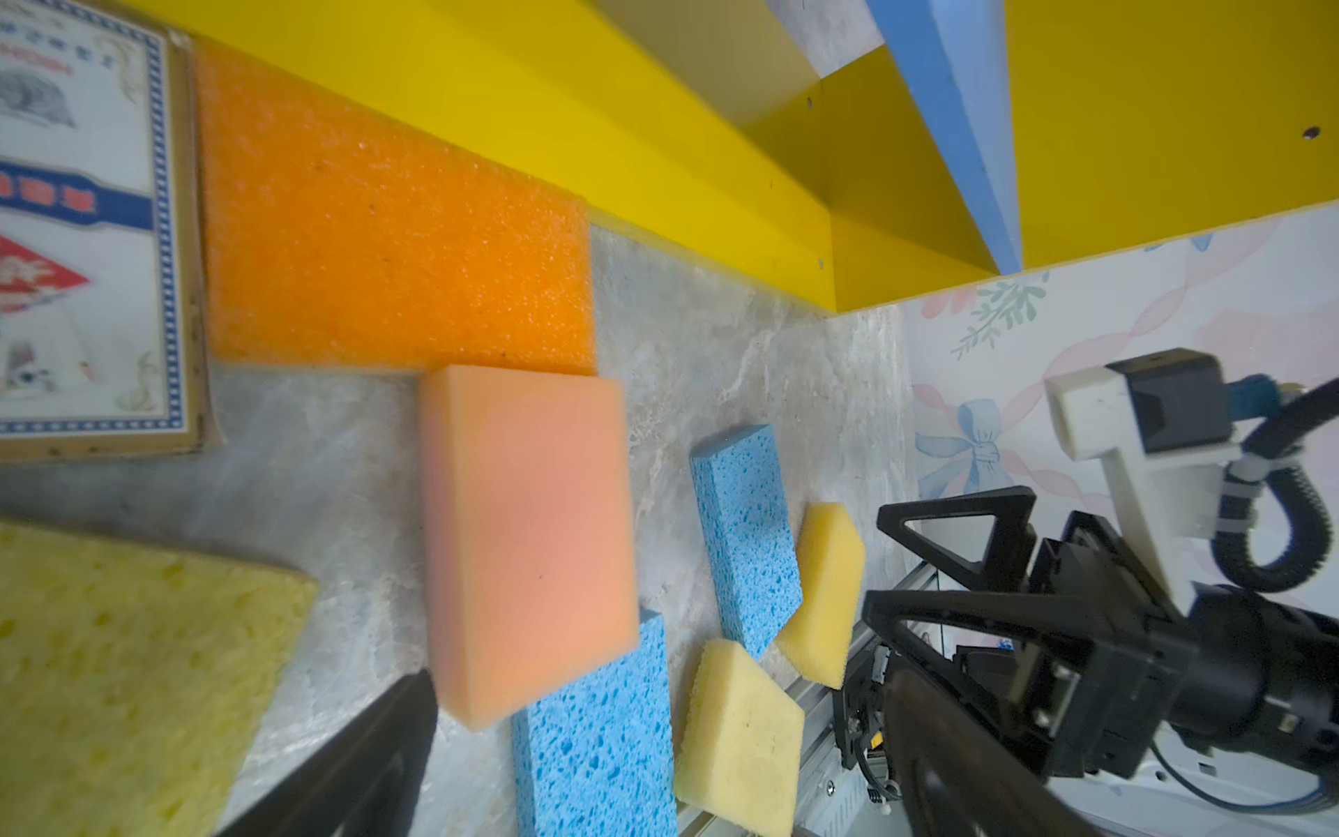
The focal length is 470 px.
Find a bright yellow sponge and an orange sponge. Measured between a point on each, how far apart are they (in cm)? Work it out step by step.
Bright yellow sponge: at (816, 635), depth ≈ 32.3 cm
Orange sponge: at (392, 254), depth ≈ 13.4 cm
Offset across the image ≈ 25.8 cm
Depth offset = 32.3 − 13.4 = 18.9 cm
Distance = √(offset across the image² + depth offset²) = √(25.8² + 18.9²) = 32.0 cm
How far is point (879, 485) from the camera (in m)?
0.520
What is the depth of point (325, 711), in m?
0.132
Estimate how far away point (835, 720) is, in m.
0.387
